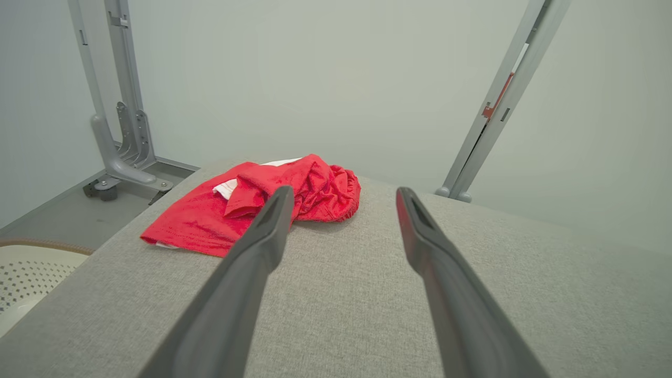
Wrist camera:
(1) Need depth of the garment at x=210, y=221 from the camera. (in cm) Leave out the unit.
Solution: 28.4
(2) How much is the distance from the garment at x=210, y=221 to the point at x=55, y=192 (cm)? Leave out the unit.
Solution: 69.9
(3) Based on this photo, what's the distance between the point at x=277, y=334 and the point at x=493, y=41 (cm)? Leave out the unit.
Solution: 69.4
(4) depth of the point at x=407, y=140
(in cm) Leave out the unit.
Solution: 71.4
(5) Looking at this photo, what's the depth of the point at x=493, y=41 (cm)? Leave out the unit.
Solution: 56.4
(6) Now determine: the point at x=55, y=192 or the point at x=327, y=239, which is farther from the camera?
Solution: point at x=55, y=192
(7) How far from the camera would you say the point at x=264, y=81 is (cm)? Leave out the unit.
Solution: 69.7
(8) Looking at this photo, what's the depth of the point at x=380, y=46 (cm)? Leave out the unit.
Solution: 60.7
